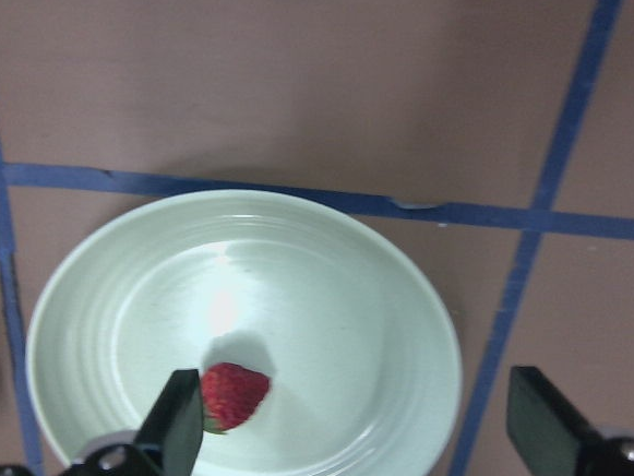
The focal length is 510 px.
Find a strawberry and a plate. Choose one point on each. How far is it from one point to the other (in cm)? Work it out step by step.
Strawberry: pixel (234, 389), depth ≈ 24.0 cm
Plate: pixel (267, 282), depth ≈ 23.3 cm
Gap across the image ≈ 5.3 cm
Depth gap = 24.0 - 23.3 = 0.7 cm
Total distance = √(gap across the image² + depth gap²) = √(5.3² + 0.7²) = 5.3 cm
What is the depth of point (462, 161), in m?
0.217
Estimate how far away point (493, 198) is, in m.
0.224
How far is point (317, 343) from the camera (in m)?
0.245
